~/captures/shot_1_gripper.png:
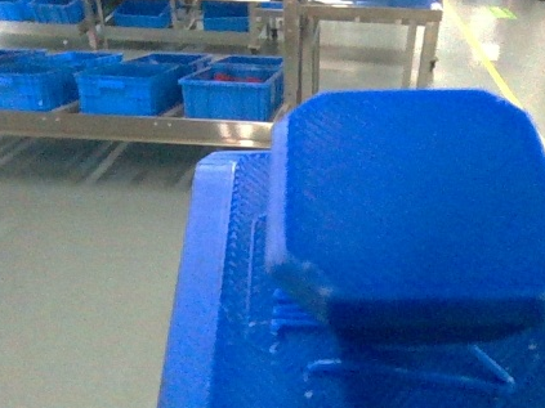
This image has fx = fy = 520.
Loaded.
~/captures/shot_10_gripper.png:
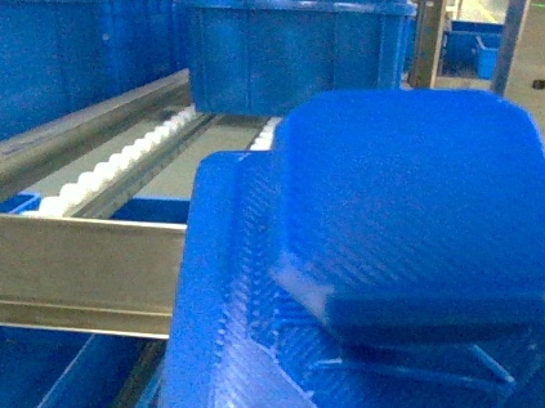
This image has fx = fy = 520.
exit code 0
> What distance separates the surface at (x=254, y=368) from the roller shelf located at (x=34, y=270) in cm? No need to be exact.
It comes to 39 centimeters.
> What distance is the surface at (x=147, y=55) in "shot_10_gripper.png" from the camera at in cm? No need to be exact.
Depth: 101 centimeters.
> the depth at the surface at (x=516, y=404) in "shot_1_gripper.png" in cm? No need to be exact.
I'd estimate 6 centimeters.
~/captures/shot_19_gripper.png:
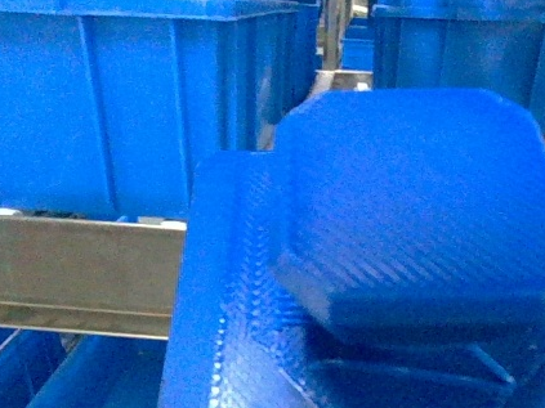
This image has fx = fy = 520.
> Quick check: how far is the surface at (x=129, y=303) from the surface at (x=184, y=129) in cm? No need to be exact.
Around 14 centimeters.
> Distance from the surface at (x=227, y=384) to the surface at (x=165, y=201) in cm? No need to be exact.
Best guess: 38 centimeters.
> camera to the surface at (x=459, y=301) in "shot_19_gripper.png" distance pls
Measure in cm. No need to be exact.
Roughly 5 centimeters.
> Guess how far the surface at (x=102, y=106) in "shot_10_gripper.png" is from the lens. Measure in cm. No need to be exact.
Somewhere near 79 centimeters.
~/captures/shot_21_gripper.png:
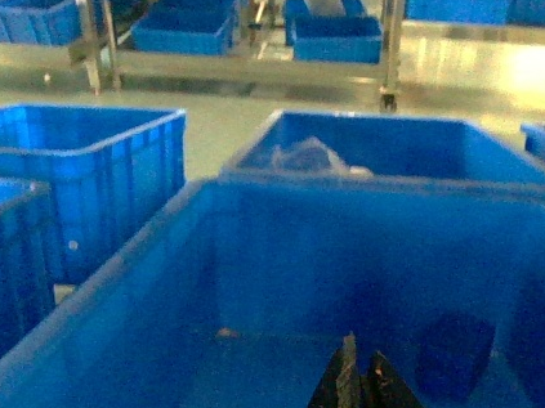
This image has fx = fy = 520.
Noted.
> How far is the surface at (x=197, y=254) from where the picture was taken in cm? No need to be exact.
Estimated at 44 centimeters.
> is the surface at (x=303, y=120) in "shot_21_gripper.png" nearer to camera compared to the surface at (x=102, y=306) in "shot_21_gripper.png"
no
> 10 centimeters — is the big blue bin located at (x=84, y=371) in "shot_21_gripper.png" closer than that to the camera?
no
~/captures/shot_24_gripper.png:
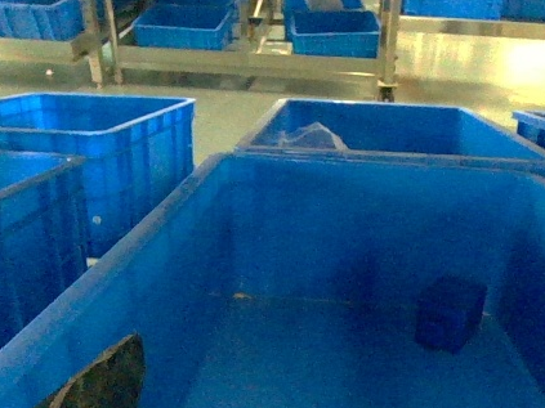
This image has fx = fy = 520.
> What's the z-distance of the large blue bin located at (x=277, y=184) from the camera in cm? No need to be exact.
Approximately 53 centimeters.
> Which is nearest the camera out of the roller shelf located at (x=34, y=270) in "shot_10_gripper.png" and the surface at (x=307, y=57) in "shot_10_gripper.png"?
The roller shelf located at (x=34, y=270) in "shot_10_gripper.png" is nearer.
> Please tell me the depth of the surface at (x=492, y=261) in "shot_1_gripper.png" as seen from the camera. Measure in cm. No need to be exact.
Around 5 centimeters.
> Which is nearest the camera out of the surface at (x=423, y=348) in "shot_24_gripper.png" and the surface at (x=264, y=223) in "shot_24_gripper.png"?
The surface at (x=423, y=348) in "shot_24_gripper.png" is closer.
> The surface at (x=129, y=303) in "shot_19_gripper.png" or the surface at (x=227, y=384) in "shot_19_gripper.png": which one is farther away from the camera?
The surface at (x=129, y=303) in "shot_19_gripper.png".
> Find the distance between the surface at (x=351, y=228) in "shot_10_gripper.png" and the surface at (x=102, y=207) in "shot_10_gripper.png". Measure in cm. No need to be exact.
Around 52 centimeters, point to point.
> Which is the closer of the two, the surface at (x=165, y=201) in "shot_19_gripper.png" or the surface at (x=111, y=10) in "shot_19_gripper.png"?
The surface at (x=111, y=10) in "shot_19_gripper.png" is nearer the lens.
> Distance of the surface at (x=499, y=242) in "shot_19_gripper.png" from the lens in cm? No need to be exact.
Close to 6 centimeters.
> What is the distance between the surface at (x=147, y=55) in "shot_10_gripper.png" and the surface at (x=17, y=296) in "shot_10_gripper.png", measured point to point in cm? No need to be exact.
Straight line: 68 centimeters.
